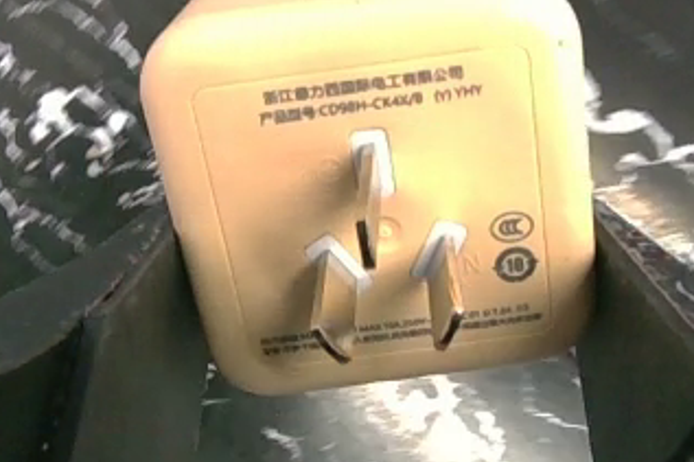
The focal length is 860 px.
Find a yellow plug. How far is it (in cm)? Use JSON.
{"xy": [362, 101], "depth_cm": 10.7}
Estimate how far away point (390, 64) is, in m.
0.106
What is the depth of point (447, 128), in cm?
10.9
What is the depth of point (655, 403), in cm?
10.3
